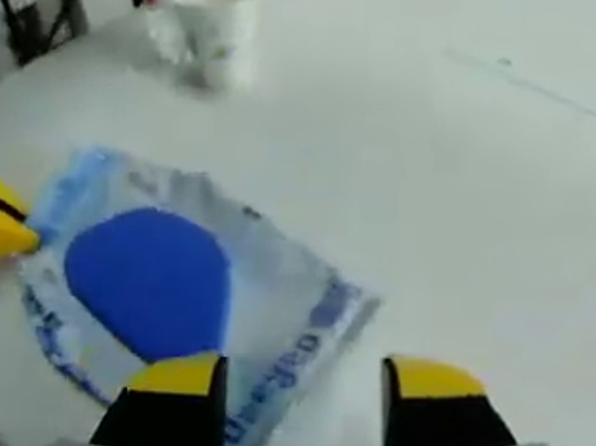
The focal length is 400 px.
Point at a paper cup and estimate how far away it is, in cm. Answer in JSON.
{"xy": [217, 21], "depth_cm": 29.3}
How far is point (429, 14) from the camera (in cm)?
45.4
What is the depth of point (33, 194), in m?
0.260
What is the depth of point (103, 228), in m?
0.217
